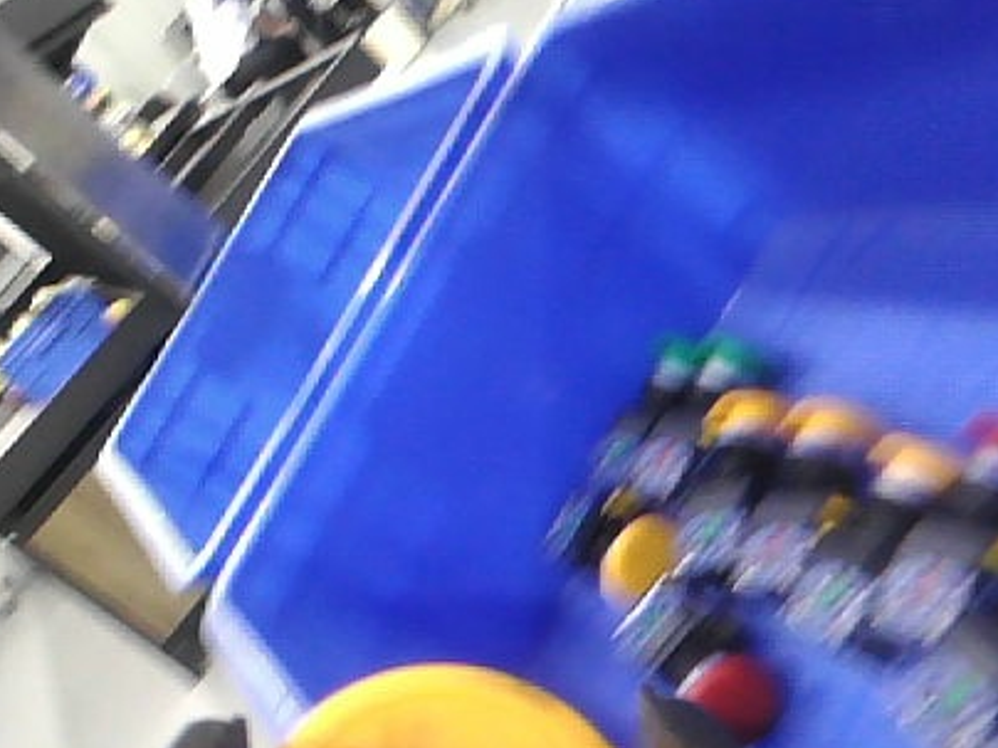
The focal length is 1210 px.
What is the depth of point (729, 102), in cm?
52.3
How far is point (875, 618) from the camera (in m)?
0.391
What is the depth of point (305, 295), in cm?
95.9
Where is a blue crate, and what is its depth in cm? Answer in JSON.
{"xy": [211, 428], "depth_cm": 95.2}
